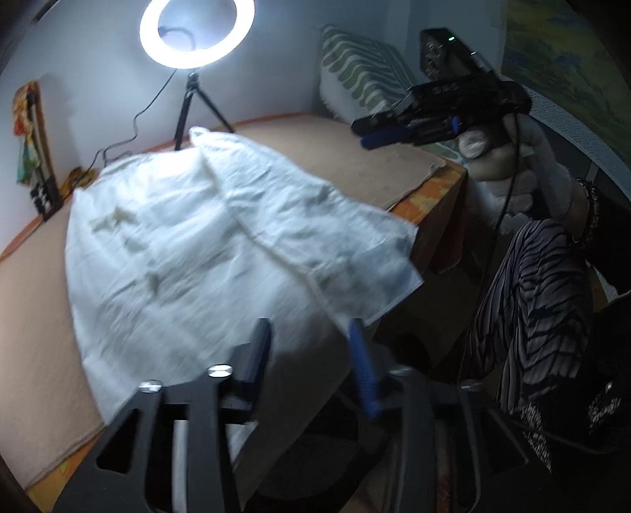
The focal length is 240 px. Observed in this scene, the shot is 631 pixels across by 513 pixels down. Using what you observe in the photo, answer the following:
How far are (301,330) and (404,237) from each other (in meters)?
0.17

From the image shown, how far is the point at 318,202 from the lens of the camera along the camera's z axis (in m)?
0.29

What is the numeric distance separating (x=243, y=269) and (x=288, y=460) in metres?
0.36

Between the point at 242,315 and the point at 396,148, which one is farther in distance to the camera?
the point at 396,148

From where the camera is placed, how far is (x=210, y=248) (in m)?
0.22

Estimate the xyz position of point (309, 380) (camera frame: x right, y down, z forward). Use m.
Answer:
(-0.001, 0.089, 0.166)

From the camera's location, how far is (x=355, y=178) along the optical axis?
0.37 m

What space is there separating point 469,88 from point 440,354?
641 mm

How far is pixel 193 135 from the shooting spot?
0.36 m

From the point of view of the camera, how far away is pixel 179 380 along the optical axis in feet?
0.44

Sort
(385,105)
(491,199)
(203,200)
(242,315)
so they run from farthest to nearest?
(385,105) > (491,199) > (203,200) > (242,315)

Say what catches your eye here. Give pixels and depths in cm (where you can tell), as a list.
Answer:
- cable [135, 128]
- lit ring light [196, 29]
- white garment [189, 236]: 22.7 cm
- striped pillow [359, 75]: 65.7 cm

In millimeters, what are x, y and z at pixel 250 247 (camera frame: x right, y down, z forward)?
(-58, -13, 228)

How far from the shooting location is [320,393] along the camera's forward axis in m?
0.17

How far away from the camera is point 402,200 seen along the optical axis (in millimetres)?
338

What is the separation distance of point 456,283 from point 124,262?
89.8 cm

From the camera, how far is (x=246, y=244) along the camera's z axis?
0.756 feet

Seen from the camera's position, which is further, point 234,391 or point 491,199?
point 491,199
